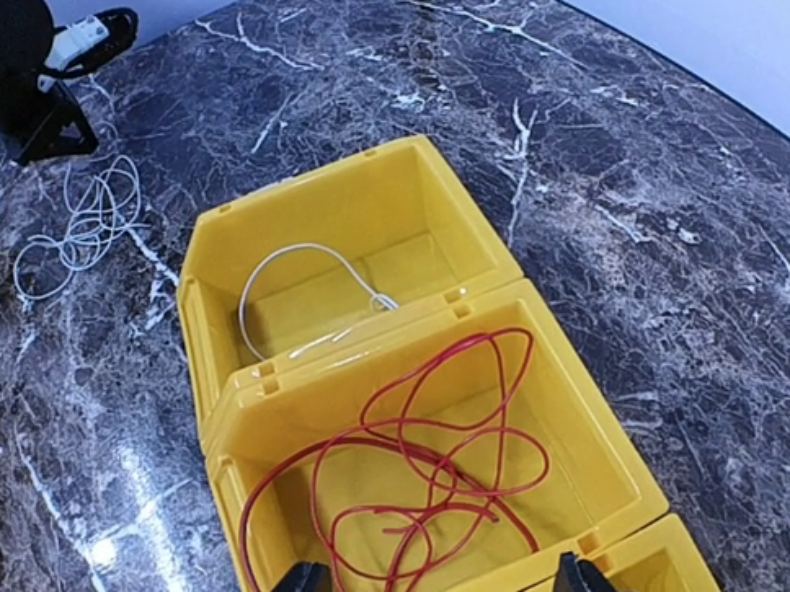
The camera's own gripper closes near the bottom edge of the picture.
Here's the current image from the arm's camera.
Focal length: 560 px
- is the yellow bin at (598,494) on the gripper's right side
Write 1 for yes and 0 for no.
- 1
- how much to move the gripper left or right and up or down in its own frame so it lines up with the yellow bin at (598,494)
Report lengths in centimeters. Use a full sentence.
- The sideways and vertical offset from the gripper's axis to the yellow bin at (598,494) is 6.6cm right and 8.0cm down.
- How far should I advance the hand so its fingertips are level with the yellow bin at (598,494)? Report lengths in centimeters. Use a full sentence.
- Ignoring sideways offset, the yellow bin at (598,494) is ahead of the fingertips along the gripper's pointing direction by 10.3cm.
